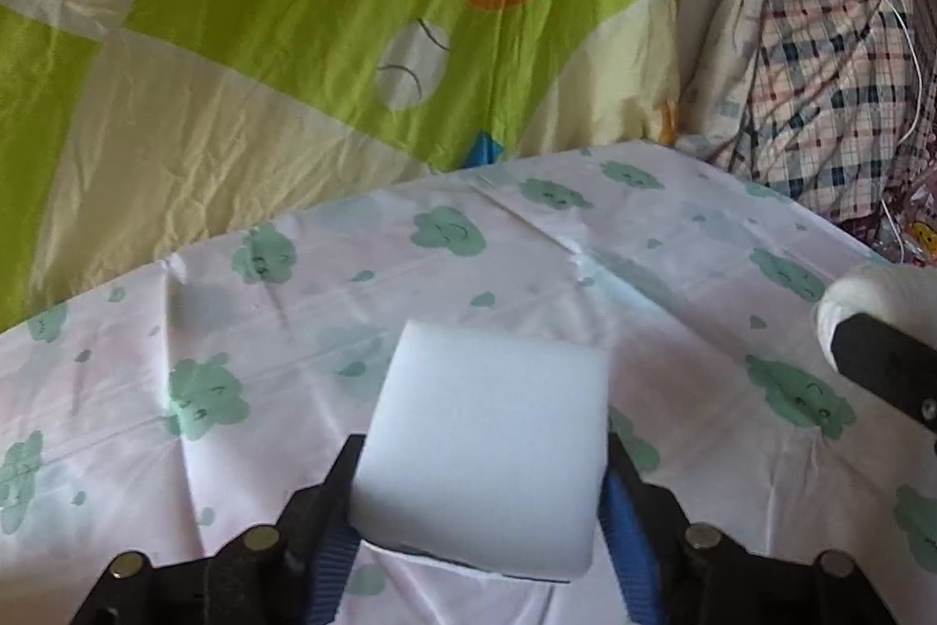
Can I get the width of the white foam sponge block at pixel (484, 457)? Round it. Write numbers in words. Five centimetres.
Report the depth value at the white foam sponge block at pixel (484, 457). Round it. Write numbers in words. Ten centimetres.
